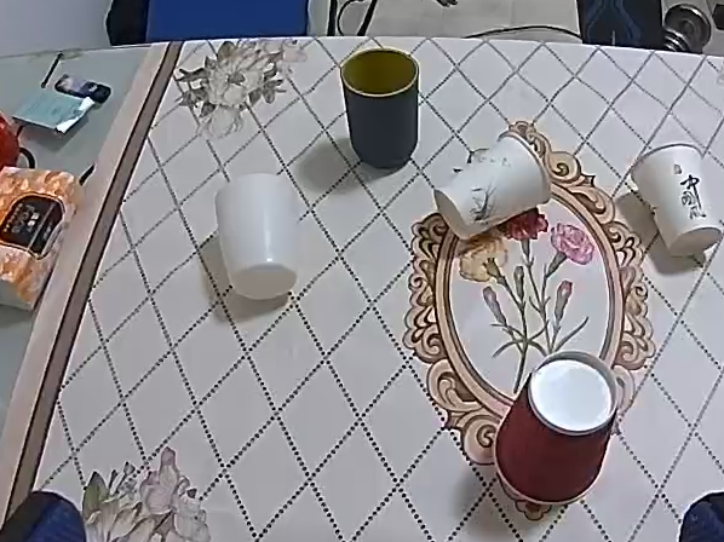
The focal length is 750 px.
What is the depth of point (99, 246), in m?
0.71
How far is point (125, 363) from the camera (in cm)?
63.4
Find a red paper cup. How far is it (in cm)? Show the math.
Location: (552, 447)
Edges: (508, 413), (608, 446)
Apparent size = √((608 − 508)² + (446 − 413)²) = 105 px
True size ≈ 7.3 cm
Depth = focal length × true size / apparent size = 750 × 7.3 / 105 = 52.1 cm
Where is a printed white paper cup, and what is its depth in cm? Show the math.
Location: (492, 186)
Edges: (447, 222), (542, 156)
Apparent size = √((542 − 447)² + (222 − 156)²) = 116 px
True size ≈ 10.5 cm
Depth = focal length × true size / apparent size = 750 × 10.5 / 116 = 67.9 cm
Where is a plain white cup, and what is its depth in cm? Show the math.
Location: (256, 235)
Edges: (254, 173), (257, 305)
Apparent size = √((257 − 254)² + (305 − 173)²) = 132 px
True size ≈ 11.7 cm
Depth = focal length × true size / apparent size = 750 × 11.7 / 132 = 66.5 cm
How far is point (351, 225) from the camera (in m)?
0.71
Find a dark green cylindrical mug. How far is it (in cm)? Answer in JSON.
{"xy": [380, 104], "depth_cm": 66.7}
